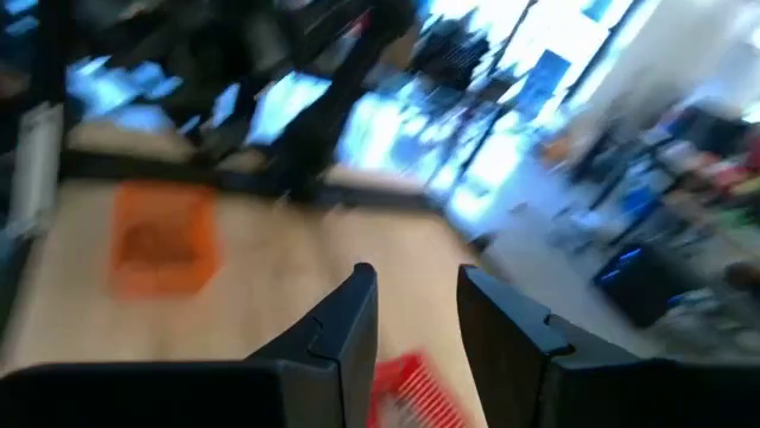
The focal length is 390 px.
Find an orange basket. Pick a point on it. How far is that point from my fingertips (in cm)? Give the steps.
Where the fingertips would meet: pixel (425, 281), depth ≈ 10.9 cm
Orange basket: pixel (164, 251), depth ≈ 51.0 cm
Forward = object depth - fingertip depth = 51.0 - 10.9 = 40.1 cm
Right of the fingertips ≈ -30.9 cm
Down from the fingertips ≈ 3.0 cm
Distance = sqrt(forward^2 + right^2 + down^2) = sqrt(40.1^2 + (-30.9)^2 + 3.0^2) = 50.7 cm
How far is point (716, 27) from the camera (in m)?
4.470
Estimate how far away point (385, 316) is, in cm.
60.1
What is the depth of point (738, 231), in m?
2.810
